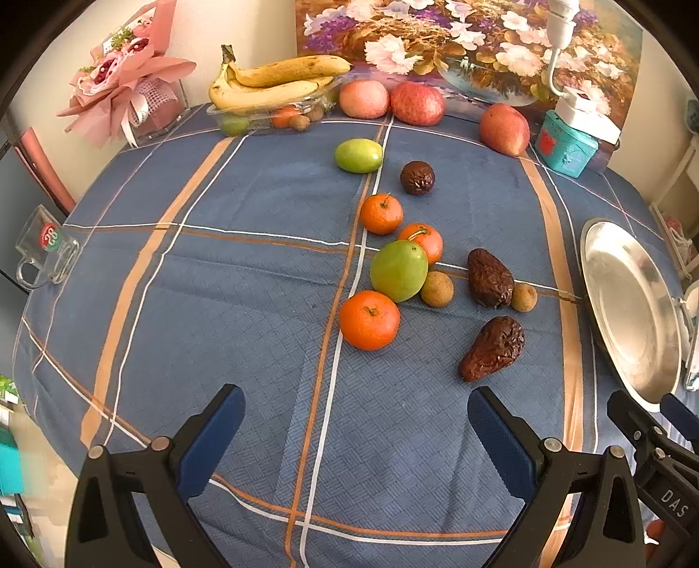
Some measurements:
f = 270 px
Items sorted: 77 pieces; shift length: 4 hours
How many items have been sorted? 77 pieces
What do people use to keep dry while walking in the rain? An umbrella or raincoat
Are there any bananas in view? Yes, at the back.
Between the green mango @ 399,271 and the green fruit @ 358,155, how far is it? That's roughly 0.148 meters.
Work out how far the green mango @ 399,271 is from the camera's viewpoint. Around 0.164 meters.
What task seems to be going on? A gripper seems to be picking up or sorting items on a table.
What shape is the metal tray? Round, with a raised rim
